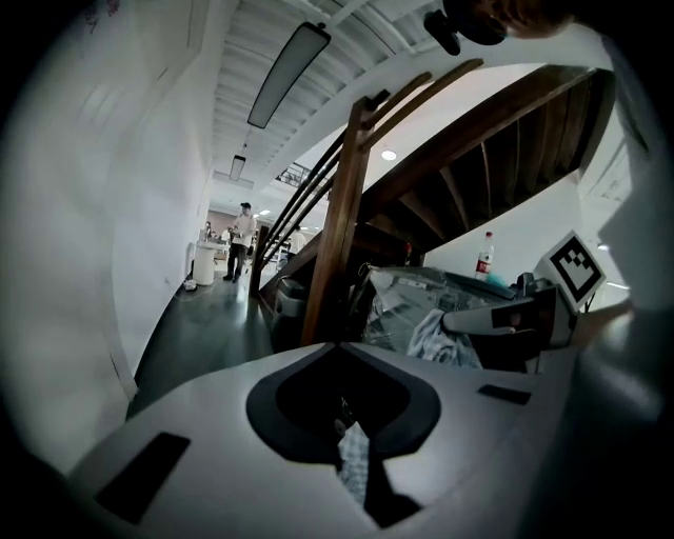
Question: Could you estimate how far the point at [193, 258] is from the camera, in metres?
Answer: 2.80

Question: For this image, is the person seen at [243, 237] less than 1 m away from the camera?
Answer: no

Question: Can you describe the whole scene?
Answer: A wide fisheye view shows an indoor space with white walls, a dark floor and a dark wooden staircase rising to the right. A person in a cap stands further back on the left, and a clear plastic-covered pile, a bottle with a red label and a black-and-white square marker are on the right. Part of the gripper fills the bottom of the view.

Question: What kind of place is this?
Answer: An indoor hallway beside a staircase

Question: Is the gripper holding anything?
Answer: It doesn't clearly appear to be holding anything, though a light patterned strip shows in its dark opening.

